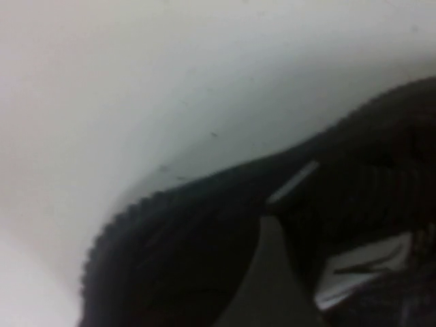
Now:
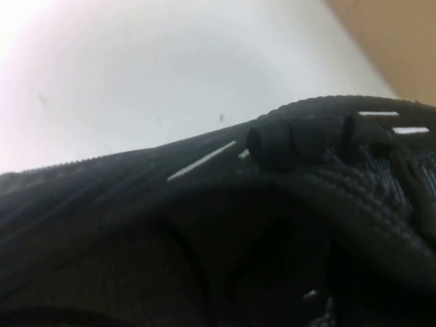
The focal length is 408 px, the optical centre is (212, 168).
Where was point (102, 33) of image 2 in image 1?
out of view
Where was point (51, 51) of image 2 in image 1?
out of view
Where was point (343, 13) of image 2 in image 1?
out of view
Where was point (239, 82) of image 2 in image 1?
out of view
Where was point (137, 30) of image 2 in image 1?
out of view
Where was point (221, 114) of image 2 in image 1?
out of view
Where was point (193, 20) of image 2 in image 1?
out of view
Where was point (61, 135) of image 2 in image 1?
out of view
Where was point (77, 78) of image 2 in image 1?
out of view
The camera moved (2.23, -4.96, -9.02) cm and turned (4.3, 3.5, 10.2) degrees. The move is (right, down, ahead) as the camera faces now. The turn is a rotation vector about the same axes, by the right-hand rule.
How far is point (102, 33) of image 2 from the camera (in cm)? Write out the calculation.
In image 1: out of view, so can't triangulate
Estimated depth: about 31.9 cm
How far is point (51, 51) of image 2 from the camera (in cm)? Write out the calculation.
In image 1: out of view, so can't triangulate
Estimated depth: about 31.8 cm
